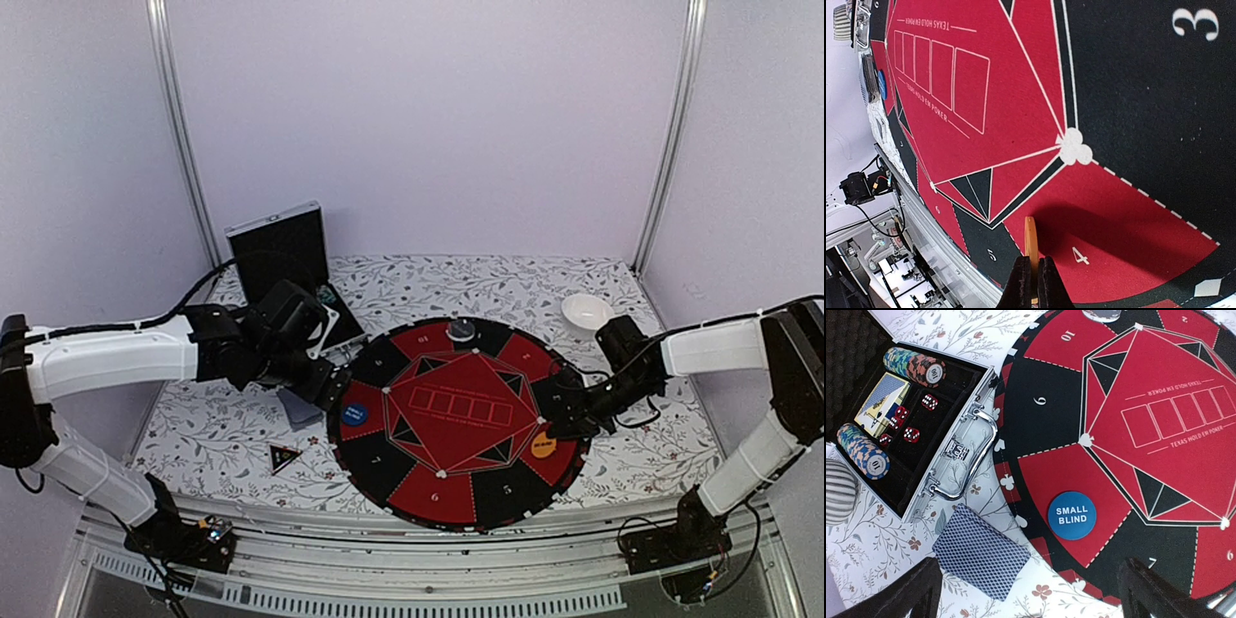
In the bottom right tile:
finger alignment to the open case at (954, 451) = 0.080 m left and 0.001 m up
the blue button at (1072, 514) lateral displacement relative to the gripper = 0.042 m right
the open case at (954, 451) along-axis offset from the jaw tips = 0.143 m
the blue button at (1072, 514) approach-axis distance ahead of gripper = 0.105 m
